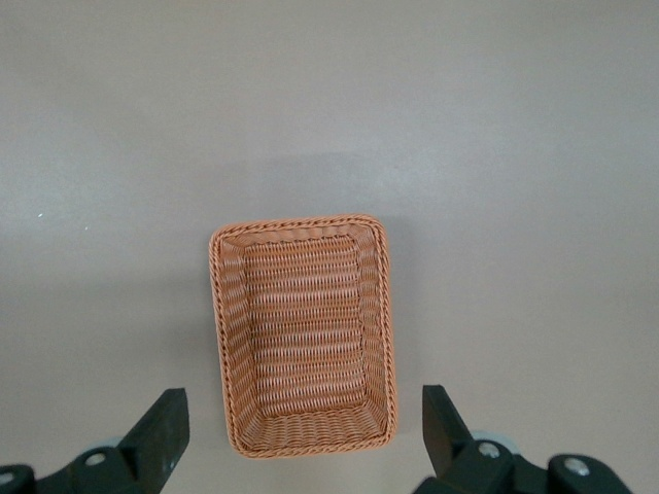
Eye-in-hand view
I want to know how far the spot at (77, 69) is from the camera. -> ~57.8 centimetres
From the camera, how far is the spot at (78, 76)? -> ~57.9 centimetres
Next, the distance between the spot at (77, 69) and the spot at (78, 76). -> ~1.0 centimetres
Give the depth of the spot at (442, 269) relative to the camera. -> ~61.1 centimetres
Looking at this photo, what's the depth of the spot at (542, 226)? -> ~60.7 centimetres
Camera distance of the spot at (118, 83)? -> ~58.0 centimetres
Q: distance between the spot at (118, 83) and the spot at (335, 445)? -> ~61.5 centimetres
